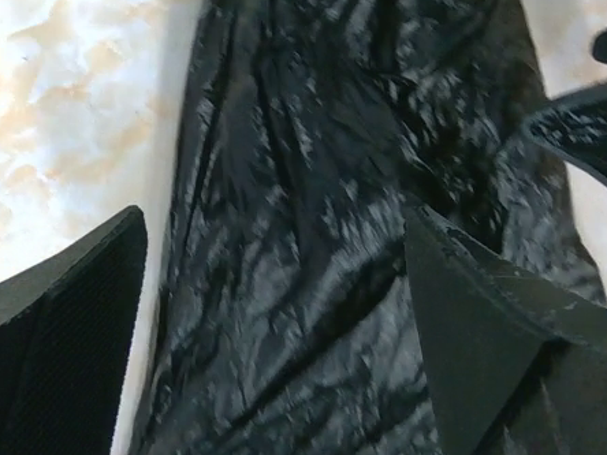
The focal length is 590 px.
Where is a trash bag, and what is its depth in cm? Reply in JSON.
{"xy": [365, 90], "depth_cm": 21.8}
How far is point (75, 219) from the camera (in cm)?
25.5
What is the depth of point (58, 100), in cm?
24.8
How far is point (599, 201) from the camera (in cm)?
30.3
